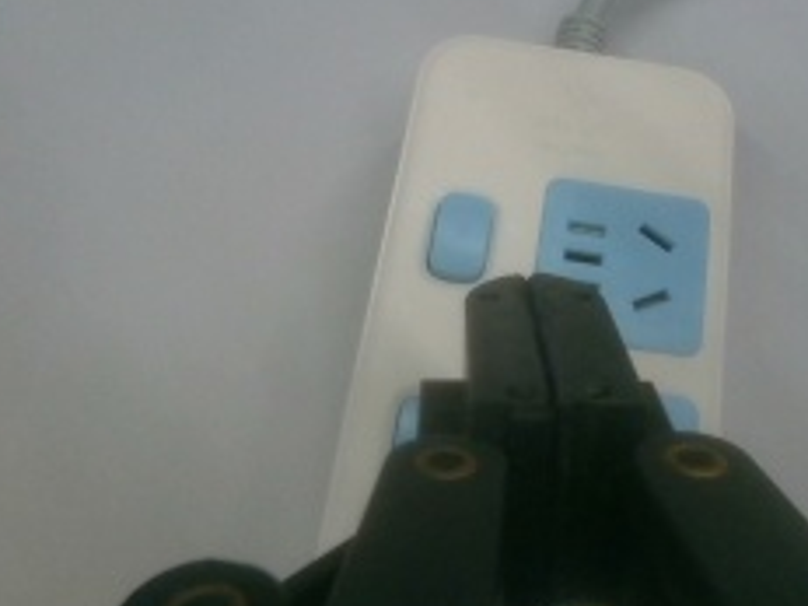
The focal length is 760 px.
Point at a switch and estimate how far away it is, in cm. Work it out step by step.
Location: (463, 236)
Endpoints: (431, 232), (493, 244)
Apparent span = √((493 - 431)² + (244 - 232)²) = 63 px
True span ≈ 1.3 cm
Depth = focal length · true span / apparent span = 760 · 1.3 / 63 = 15.7 cm
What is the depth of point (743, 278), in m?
0.188
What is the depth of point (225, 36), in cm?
20.4
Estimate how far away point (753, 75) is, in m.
0.208
